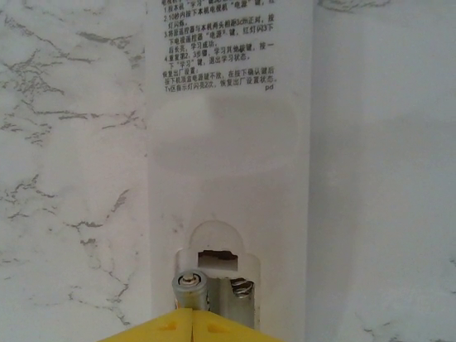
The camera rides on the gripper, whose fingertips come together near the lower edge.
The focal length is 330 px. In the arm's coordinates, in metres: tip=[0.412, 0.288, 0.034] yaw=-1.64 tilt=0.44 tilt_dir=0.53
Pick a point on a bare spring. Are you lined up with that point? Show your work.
Bare spring: at (239, 288)
Going straight down, the gripper lands at: (210, 297)
Offset right in the picture ≈ 0.011 m
Offset up in the picture ≈ 0.010 m
Picture right, in the arm's axes = (cos(yaw), sin(yaw)) = (cos(-1.64), sin(-1.64)) = (-0.069, -0.998)
Picture up, in the arm's axes = (-sin(yaw), cos(yaw)) = (0.998, -0.069)
Move = offset right * picture right + offset up * picture up = 0.011 * (-0.069, -0.998) + 0.010 * (0.998, -0.069) = (0.009, -0.012) m
New position = tip + move = (0.412, 0.288) + (0.009, -0.012) = (0.421, 0.276) m
Length of the move = sqrt(0.009^2 + (-0.012)^2) = 0.015 m
Lined up (within 0.02 m)? 0.015 < 0.02, so yes
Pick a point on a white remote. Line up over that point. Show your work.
White remote: at (228, 166)
Going straight down, the gripper lands at: (210, 297)
Offset right in the picture ≈ 0.009 m
Offset up in the picture ≈ 0.046 m
Picture right, in the arm's axes = (cos(yaw), sin(yaw)) = (cos(-1.64), sin(-1.64)) = (-0.069, -0.998)
Picture up, in the arm's axes = (-sin(yaw), cos(yaw)) = (0.998, -0.069)
Move = offset right * picture right + offset up * picture up = 0.009 * (-0.069, -0.998) + 0.046 * (0.998, -0.069) = (0.045, -0.012) m
New position = tip + move = (0.412, 0.288) + (0.045, -0.012) = (0.457, 0.276) m
Length of the move = sqrt(0.045^2 + (-0.012)^2) = 0.047 m
Lined up before the move (within 0.02 m)? 0.047 >= 0.02, so no
